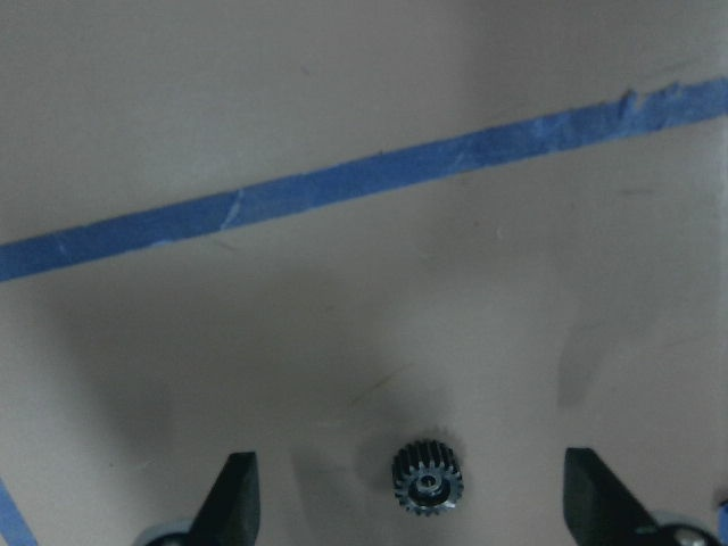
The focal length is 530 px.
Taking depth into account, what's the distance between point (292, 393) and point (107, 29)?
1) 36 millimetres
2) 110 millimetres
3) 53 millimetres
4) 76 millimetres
2
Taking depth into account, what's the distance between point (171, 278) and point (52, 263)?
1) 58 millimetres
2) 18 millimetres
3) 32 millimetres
3
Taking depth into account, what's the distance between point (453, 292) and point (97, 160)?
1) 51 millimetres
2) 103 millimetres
2
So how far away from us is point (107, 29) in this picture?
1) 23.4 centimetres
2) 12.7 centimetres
2
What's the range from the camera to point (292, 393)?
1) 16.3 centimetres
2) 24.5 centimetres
1
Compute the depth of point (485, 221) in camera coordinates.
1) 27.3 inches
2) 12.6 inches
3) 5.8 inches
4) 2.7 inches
3
